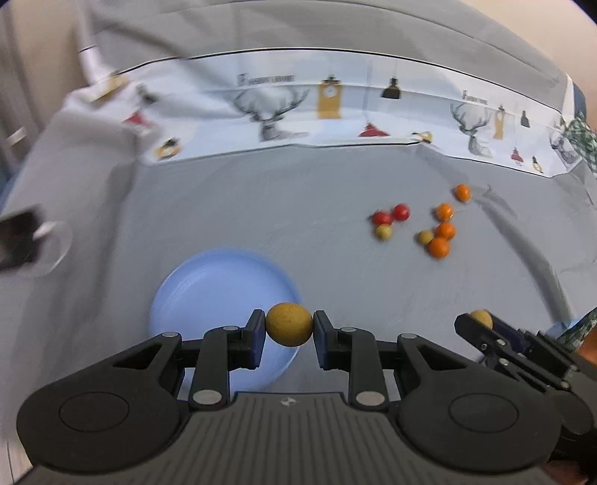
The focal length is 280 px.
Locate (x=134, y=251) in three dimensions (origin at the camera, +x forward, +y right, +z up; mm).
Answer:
(388, -246, -2)

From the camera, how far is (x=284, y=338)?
128 mm

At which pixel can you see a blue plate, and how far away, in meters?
[209,284], 0.369 meters

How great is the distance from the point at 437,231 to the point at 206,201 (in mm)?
422

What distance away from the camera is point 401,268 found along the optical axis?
42.4cm

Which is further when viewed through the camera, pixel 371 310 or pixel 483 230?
pixel 483 230

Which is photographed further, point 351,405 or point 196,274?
point 196,274

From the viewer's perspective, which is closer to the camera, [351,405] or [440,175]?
[351,405]

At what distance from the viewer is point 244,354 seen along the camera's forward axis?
9.7cm

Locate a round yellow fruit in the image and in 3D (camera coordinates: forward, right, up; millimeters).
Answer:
(289, 324), at (128, -1, -35)

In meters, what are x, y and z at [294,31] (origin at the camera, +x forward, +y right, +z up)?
(0.464, 0.008, 0.474)

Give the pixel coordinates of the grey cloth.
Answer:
(299, 209)

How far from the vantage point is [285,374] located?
1.049ft

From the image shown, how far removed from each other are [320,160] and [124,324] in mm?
462

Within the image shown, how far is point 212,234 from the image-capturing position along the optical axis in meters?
0.43

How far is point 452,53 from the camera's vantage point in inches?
19.85

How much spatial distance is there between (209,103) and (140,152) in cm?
19.3

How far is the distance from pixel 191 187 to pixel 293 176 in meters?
0.19

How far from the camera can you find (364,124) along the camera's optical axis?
62.6 centimetres

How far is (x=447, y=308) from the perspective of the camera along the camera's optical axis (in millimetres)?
387
